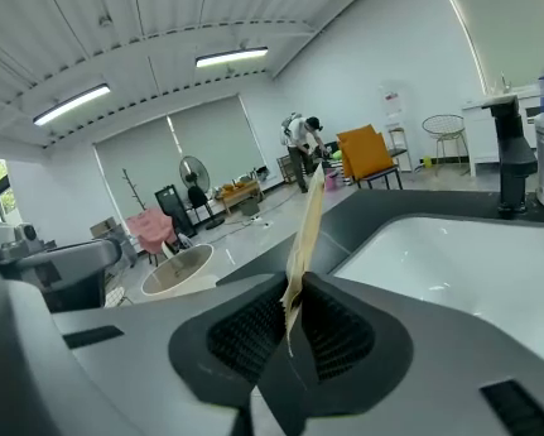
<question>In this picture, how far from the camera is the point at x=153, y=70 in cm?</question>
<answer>235</answer>
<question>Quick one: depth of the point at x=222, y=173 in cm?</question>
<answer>438</answer>
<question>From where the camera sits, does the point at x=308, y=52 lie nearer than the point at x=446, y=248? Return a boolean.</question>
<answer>false</answer>
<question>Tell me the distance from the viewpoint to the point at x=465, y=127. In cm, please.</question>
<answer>122</answer>
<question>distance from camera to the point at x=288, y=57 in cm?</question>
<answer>324</answer>
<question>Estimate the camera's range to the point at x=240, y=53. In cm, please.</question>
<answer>225</answer>
